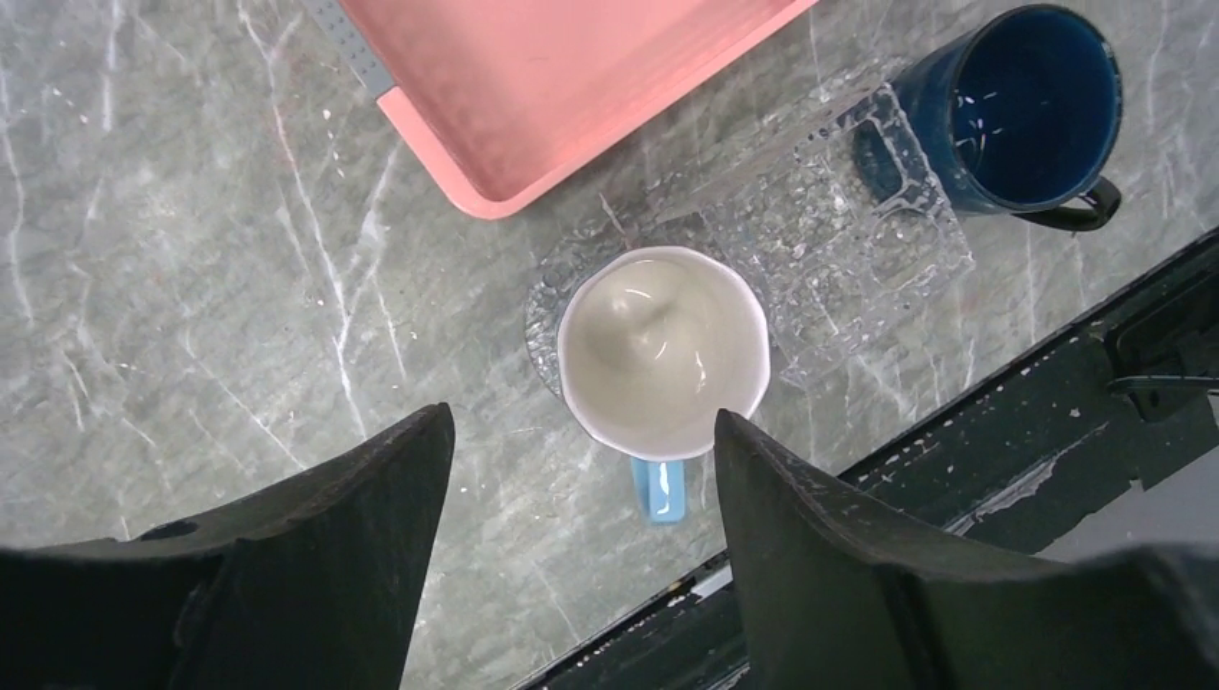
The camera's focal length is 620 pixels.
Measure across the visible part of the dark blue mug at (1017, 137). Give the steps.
Physical span ≈ 9.3 cm
Edge pixels: (941, 178), (1120, 84)
Span in pixels = √((1120 - 941)² + (178 - 84)²) = 202 px
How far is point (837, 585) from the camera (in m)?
0.07
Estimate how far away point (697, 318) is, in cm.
28.2
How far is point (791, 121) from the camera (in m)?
0.35
